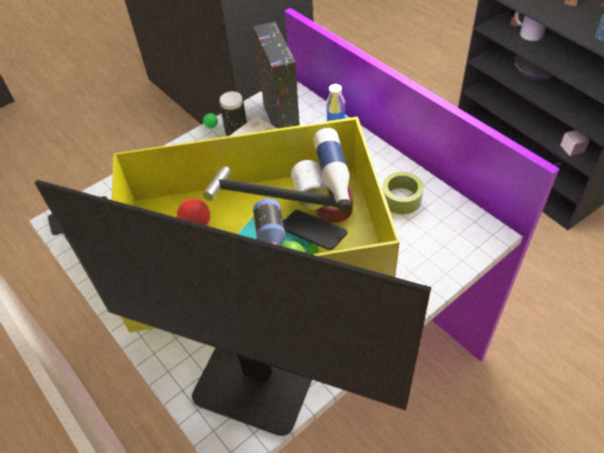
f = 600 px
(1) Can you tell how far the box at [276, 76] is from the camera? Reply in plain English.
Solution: Seen from the camera, the box at [276, 76] lies at a depth of 1.5 meters.
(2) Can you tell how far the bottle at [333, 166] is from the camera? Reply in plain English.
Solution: Seen from the camera, the bottle at [333, 166] lies at a depth of 1.4 meters.
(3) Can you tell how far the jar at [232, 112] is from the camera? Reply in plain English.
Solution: Seen from the camera, the jar at [232, 112] lies at a depth of 1.6 meters.
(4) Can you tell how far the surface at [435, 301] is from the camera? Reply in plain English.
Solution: Seen from the camera, the surface at [435, 301] lies at a depth of 1.3 meters.
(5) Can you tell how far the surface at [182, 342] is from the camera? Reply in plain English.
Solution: Seen from the camera, the surface at [182, 342] lies at a depth of 1.3 meters.
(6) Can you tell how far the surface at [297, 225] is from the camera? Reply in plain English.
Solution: Seen from the camera, the surface at [297, 225] lies at a depth of 1.4 meters.
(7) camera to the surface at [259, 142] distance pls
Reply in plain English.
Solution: Relative to the camera, the surface at [259, 142] sits at a depth of 1.5 meters.
